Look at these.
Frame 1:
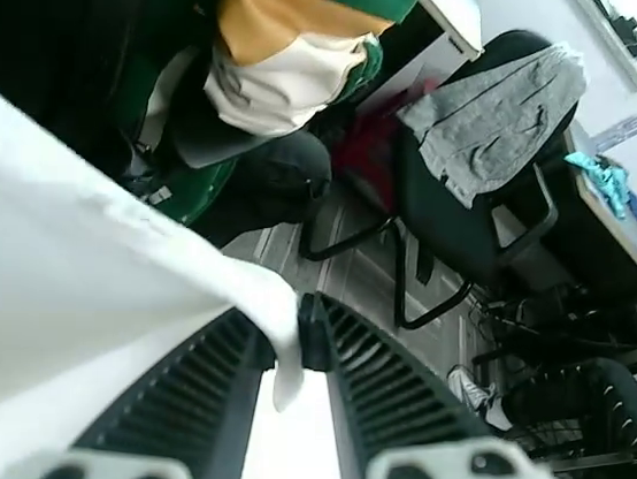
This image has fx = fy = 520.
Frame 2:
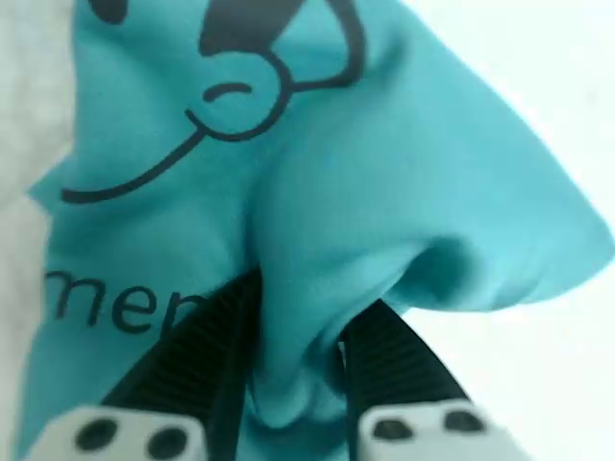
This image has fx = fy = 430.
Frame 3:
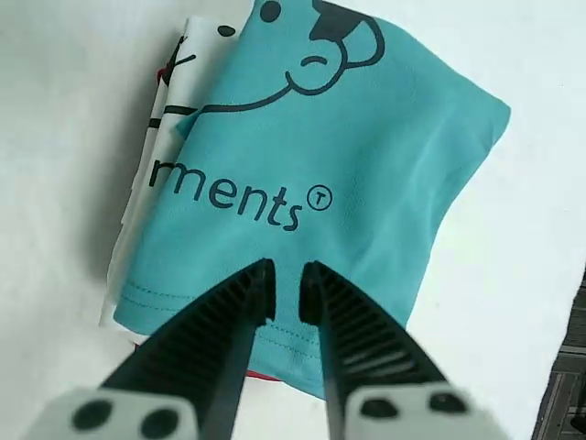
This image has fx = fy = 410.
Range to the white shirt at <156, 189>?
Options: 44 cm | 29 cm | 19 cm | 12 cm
19 cm
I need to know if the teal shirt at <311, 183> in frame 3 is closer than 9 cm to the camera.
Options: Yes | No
No
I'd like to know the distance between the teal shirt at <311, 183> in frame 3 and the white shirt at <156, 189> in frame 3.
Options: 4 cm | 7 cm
7 cm
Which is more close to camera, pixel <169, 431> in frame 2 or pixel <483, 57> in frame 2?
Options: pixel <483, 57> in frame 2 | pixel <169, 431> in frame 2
pixel <169, 431> in frame 2
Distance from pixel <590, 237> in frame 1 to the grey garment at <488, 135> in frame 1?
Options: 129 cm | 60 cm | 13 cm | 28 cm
60 cm
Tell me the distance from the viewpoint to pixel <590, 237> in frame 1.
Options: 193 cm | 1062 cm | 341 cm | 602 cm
193 cm
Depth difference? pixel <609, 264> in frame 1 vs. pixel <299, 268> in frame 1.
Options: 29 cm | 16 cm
29 cm
